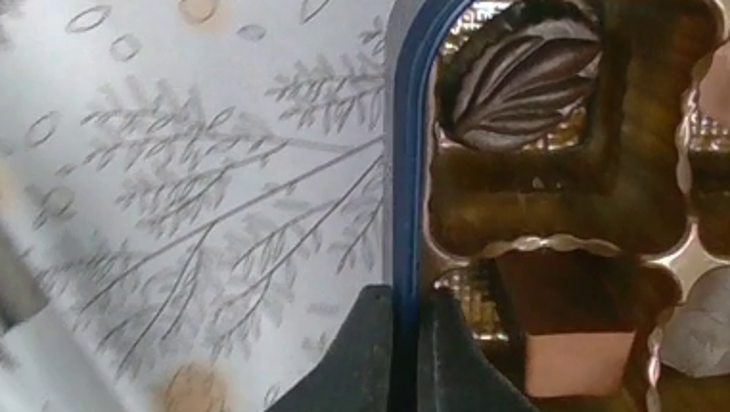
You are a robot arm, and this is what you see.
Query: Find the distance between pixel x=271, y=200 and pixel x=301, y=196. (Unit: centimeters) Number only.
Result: 0.8
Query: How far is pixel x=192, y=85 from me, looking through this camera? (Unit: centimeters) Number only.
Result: 20.8
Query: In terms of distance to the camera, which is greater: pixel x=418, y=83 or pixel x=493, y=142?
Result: pixel x=493, y=142
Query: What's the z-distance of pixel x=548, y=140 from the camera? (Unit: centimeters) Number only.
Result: 15.6
